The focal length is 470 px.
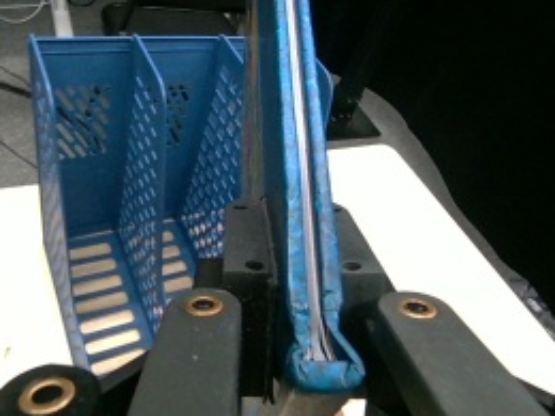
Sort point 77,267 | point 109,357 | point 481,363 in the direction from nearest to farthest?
point 481,363 → point 109,357 → point 77,267

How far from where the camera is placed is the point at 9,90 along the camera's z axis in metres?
1.527

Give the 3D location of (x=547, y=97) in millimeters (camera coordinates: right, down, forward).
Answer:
(771, -318, 1382)

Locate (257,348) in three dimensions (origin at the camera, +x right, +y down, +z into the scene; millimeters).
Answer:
(-4, 25, 83)

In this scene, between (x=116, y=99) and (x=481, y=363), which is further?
(x=116, y=99)

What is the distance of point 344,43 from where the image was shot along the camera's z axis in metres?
1.905

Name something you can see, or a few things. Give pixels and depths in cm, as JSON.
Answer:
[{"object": "rack", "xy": [124, 169], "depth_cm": 48.7}]

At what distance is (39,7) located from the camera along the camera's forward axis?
1883 millimetres

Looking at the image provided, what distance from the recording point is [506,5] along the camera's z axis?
4.731 ft

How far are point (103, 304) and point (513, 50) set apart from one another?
1431 mm

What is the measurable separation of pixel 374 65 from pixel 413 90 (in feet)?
0.602

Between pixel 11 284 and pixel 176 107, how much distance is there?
26.5 centimetres

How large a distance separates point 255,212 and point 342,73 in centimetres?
200.8

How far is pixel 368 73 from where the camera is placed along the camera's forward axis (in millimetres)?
1913

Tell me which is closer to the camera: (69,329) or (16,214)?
(69,329)

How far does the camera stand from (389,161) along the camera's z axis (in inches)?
34.04

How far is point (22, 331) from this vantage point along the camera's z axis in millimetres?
459

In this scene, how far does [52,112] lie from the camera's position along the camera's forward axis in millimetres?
313
